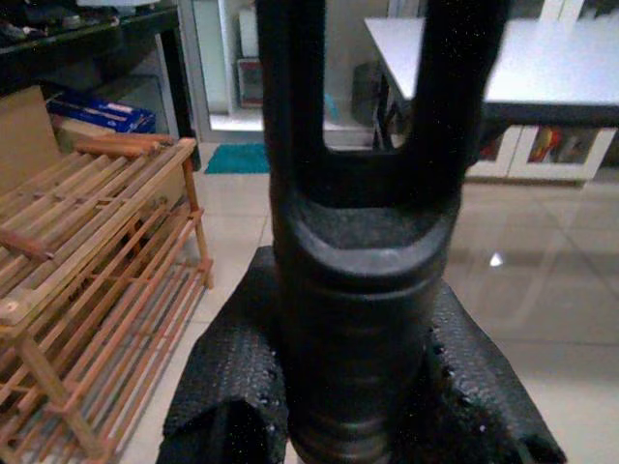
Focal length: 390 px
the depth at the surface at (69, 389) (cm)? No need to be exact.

62 centimeters.

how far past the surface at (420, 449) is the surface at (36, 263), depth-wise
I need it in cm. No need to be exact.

53 centimeters.

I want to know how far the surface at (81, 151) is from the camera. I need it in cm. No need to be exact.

91 centimeters.

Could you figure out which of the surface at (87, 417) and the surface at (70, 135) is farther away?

The surface at (70, 135).

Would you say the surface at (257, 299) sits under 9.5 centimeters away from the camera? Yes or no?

Yes.

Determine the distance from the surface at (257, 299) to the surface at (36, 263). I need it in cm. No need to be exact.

67 centimeters.

